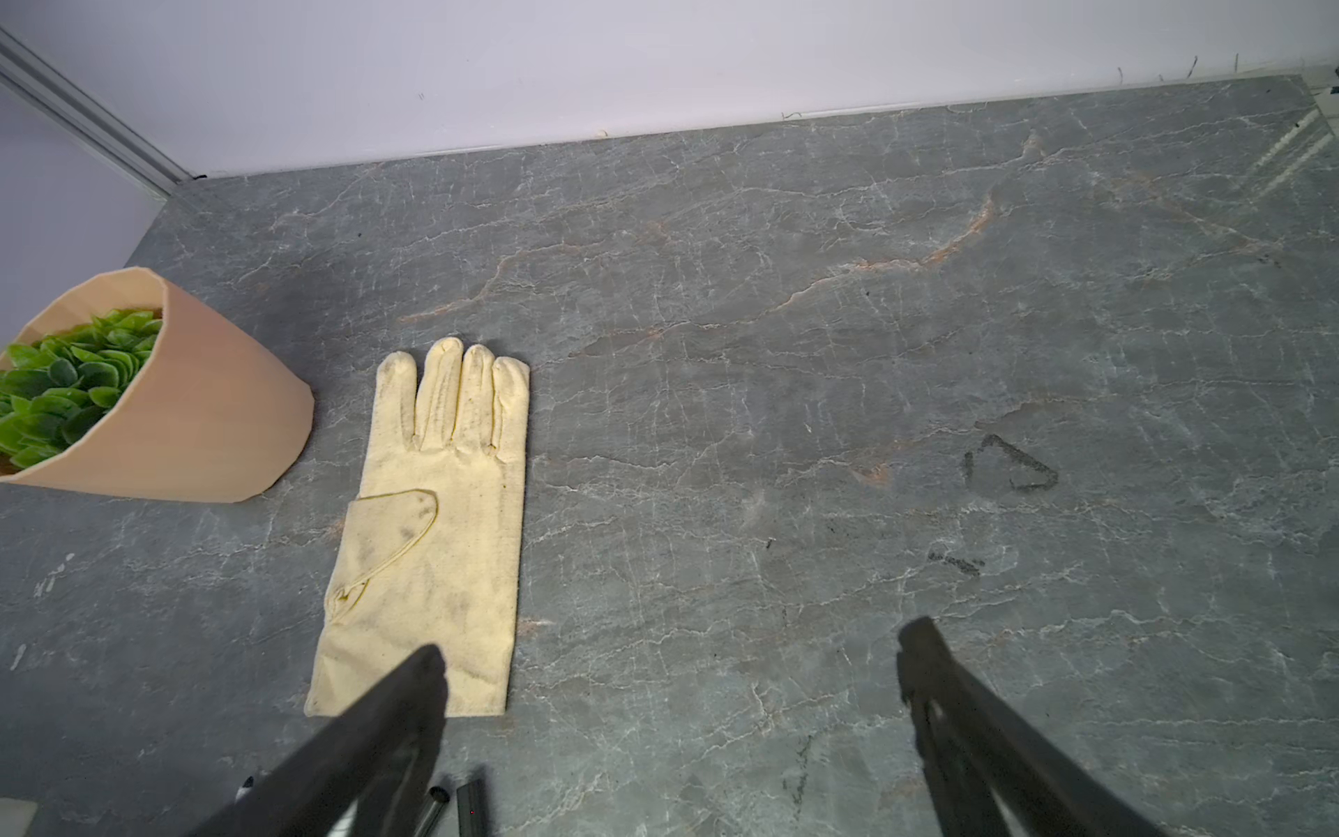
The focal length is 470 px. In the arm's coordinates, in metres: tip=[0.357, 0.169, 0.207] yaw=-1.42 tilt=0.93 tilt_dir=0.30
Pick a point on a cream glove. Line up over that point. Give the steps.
Cream glove: pixel (429, 547)
Where the gripper would land: (742, 654)
Error right in the image ≈ -0.208 m
Error up in the image ≈ 0.062 m
Image right, in the arm's axes = (cos(yaw), sin(yaw)) = (cos(-1.42), sin(-1.42)) = (0.150, -0.989)
Image up, in the arm's axes = (-sin(yaw), cos(yaw)) = (0.989, 0.150)
Move = error right * image right + error up * image up = -0.208 * (0.150, -0.989) + 0.062 * (0.989, 0.150) = (0.030, 0.215) m
Goal = tip + move = (0.357, 0.169) + (0.030, 0.215) = (0.387, 0.384) m
Distance to move = sqrt(0.030^2 + 0.215^2) = 0.217 m
Already lined up (within 0.02 m)? 0.217 >= 0.02, so no
